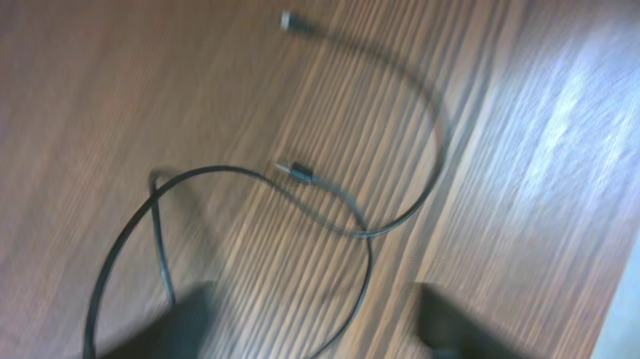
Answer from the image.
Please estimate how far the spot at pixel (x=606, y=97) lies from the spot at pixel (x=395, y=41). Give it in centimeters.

17.4 cm

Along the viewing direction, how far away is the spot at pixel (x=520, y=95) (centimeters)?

26.0 cm

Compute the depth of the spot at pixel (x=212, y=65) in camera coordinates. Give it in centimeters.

26.7 cm

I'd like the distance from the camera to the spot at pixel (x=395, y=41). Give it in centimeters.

26.5 cm

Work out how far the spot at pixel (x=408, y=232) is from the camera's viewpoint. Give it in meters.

0.255 m

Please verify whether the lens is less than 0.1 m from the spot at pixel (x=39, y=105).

No

